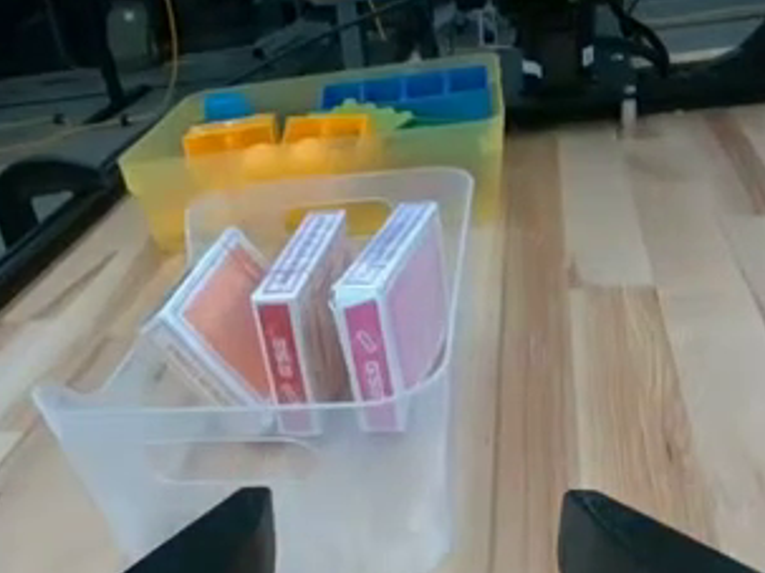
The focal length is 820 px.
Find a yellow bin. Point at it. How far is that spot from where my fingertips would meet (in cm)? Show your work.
Where the fingertips would meet: pixel (426, 532), depth ~ 11.0 cm
Yellow bin: pixel (170, 177), depth ~ 53.0 cm
Ahead = object depth - fingertip depth = 53.0 - 11.0 = 42.0 cm
Right of the fingertips ~ -12.7 cm
Down from the fingertips ~ -15.6 cm
Straight-line distance = sqrt(ahead**2 + right**2 + down**2) = sqrt(42.0**2 + (-12.7)**2 + (-15.6)**2) = 46.6 cm
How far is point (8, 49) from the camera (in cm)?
526.7
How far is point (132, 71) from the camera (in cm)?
508.0
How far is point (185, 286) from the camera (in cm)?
35.4
